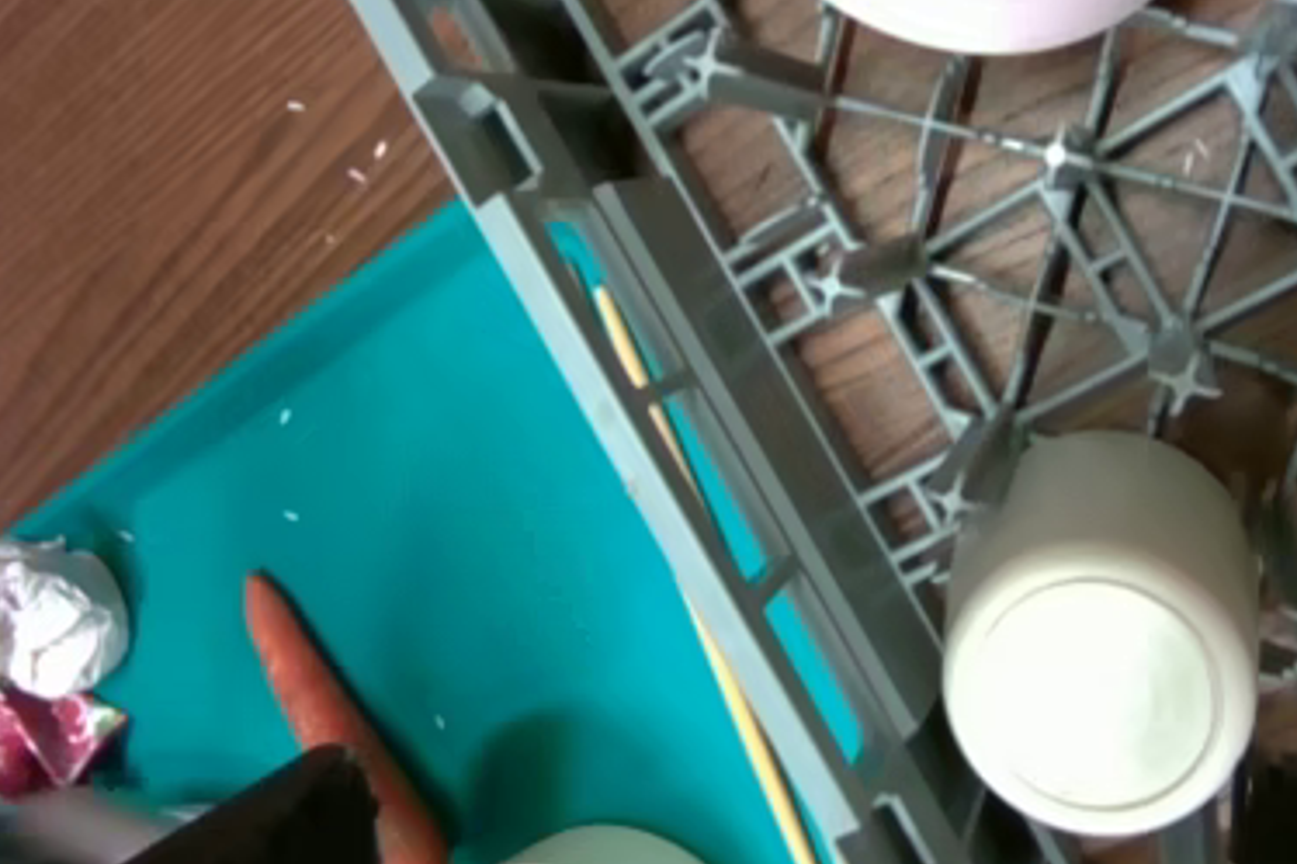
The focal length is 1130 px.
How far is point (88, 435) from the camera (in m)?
0.429
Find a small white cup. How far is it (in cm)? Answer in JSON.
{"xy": [1104, 563], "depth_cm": 20.6}
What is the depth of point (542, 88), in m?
0.284
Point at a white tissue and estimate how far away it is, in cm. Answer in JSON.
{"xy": [32, 595], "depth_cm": 39.2}
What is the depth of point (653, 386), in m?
0.259
